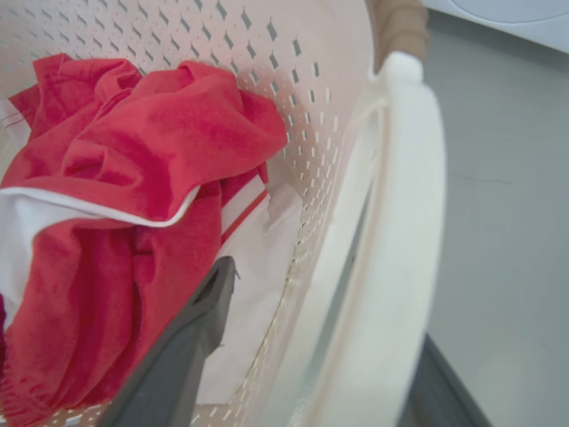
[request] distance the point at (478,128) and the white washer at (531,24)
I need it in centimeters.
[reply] Close to 6.8 cm.
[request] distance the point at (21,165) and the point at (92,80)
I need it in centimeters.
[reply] Close to 7.1 cm.
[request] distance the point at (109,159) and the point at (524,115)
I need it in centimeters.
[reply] Close to 26.5 cm.
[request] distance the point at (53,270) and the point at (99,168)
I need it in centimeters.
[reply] Close to 4.4 cm.
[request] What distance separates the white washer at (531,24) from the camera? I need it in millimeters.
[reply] About 166 mm.
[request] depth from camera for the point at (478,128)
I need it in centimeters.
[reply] Estimated at 21.0 cm.
